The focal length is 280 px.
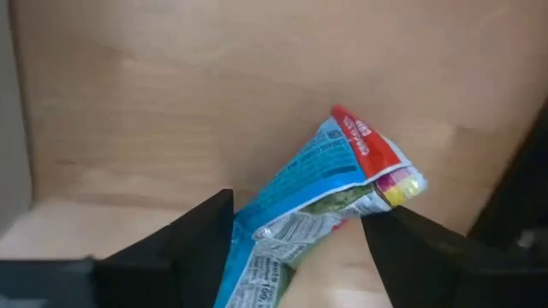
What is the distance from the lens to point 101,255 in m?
0.132

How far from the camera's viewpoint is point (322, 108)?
0.111 meters

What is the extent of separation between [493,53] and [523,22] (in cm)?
1.3

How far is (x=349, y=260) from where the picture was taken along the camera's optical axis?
5.78 inches

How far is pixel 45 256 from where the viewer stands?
0.424 ft

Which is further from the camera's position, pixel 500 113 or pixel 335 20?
pixel 500 113

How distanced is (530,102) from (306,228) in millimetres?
112

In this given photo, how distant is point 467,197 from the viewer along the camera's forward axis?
135 mm

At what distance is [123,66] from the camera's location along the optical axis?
0.324ft

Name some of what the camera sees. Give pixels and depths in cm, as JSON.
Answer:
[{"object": "blue-red bar", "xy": [321, 201], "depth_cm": 8.8}]

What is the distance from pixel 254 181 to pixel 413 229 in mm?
68

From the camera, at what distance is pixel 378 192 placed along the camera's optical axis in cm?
8.0

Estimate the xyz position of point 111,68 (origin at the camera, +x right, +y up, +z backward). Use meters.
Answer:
(-0.057, 0.030, -0.098)

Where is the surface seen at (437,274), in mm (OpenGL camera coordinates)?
(36, -27, -62)

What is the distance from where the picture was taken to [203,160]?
0.382ft
